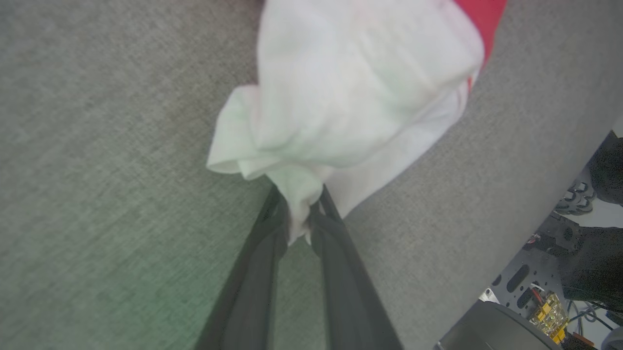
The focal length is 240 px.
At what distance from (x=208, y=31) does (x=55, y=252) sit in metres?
0.093

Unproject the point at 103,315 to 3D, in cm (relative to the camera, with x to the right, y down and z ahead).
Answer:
(-7.8, 5.6, 8.5)

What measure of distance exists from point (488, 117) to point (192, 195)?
138 millimetres

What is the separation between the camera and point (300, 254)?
10.0 cm

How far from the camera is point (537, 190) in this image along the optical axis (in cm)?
13.6

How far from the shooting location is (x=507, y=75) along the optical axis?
0.368 feet

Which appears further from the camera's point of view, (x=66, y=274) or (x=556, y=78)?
(x=556, y=78)

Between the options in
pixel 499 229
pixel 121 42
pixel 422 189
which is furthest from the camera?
pixel 499 229

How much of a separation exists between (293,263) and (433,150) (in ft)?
0.263

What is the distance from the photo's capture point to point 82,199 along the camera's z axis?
7.8cm

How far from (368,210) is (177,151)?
3.12 inches

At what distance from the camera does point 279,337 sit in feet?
0.343

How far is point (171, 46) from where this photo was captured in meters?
0.077

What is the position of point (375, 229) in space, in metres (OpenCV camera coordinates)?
(0.030, 0.029, 0.107)

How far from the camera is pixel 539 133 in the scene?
0.127 meters

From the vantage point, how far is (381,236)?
0.109 m

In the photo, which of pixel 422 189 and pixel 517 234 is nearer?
pixel 422 189

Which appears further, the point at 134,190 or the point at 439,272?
the point at 439,272

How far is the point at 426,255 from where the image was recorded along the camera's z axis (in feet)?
0.389

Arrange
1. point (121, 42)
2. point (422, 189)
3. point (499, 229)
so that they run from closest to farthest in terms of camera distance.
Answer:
point (121, 42), point (422, 189), point (499, 229)

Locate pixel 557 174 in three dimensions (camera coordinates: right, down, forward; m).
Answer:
(0.152, 0.005, 0.140)

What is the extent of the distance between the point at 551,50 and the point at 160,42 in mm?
181

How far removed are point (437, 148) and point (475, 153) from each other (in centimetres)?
2.4
